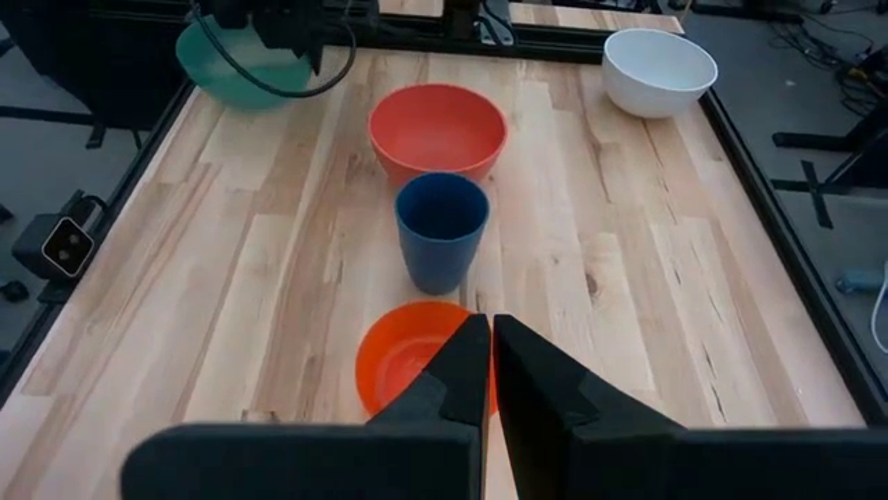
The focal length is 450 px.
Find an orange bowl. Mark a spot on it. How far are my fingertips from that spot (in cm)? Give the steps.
Where the fingertips would meet: pixel (489, 330), depth ~ 10.9 cm
Orange bowl: pixel (408, 334), depth ~ 39.9 cm
Ahead = object depth - fingertip depth = 39.9 - 10.9 = 29.0 cm
Right of the fingertips ~ -4.3 cm
Down from the fingertips ~ 5.2 cm
Distance = sqrt(ahead**2 + right**2 + down**2) = sqrt(29.0**2 + (-4.3)**2 + 5.2**2) = 29.8 cm
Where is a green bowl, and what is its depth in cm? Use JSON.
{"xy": [272, 71], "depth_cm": 55.7}
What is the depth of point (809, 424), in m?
0.388
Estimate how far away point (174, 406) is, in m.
0.362
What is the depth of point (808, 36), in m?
3.090
